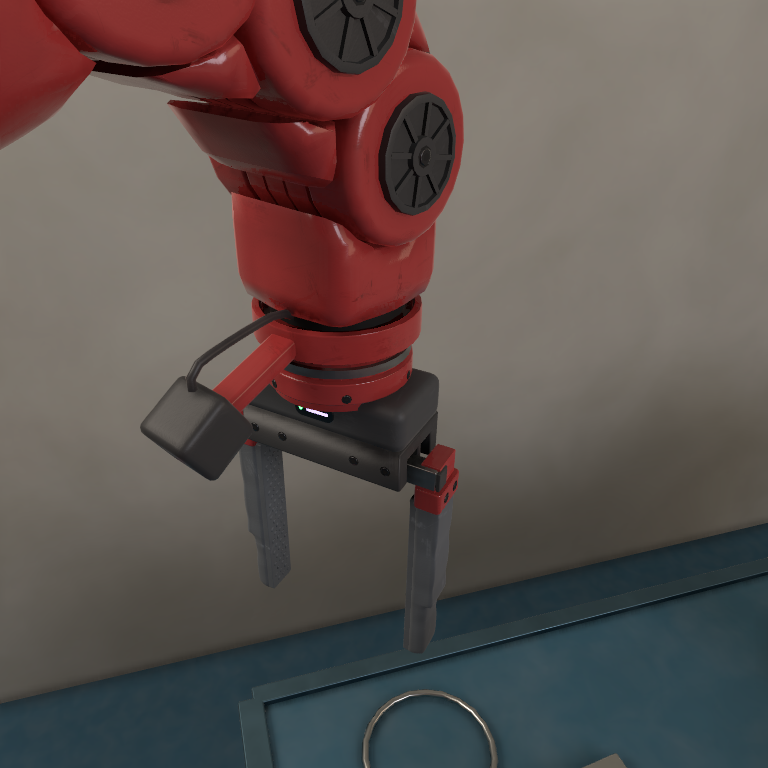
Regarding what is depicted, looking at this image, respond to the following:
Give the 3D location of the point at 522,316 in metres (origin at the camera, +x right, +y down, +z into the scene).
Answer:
(0.291, -0.142, 1.388)

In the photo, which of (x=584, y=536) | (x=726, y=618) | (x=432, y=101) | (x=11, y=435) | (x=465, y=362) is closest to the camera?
(x=432, y=101)

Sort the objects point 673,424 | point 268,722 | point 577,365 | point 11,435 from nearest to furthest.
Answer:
point 268,722, point 11,435, point 577,365, point 673,424

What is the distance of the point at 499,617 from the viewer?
1717mm

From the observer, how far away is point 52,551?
1333 mm

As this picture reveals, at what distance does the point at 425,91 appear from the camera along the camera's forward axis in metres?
0.212

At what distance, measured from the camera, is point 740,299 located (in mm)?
1547

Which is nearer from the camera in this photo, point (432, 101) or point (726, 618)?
point (432, 101)

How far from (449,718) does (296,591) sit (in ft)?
3.277

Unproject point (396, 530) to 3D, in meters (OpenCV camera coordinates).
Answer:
(0.030, 0.352, 1.589)

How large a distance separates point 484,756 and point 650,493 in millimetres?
1348

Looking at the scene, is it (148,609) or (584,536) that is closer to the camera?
(148,609)

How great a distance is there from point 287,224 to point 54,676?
1.624 m

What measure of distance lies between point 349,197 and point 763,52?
4.577 feet

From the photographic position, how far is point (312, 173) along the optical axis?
0.658 ft

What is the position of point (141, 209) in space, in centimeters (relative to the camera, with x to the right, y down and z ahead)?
(-39.0, -28.1, 106.5)

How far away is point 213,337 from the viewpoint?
47.59 inches

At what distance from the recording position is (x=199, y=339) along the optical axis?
1.203 meters

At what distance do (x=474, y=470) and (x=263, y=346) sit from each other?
1.364 m

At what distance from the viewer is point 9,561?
1.316 metres

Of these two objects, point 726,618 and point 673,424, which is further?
point 673,424

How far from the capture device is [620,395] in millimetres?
1586

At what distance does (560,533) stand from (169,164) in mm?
1324
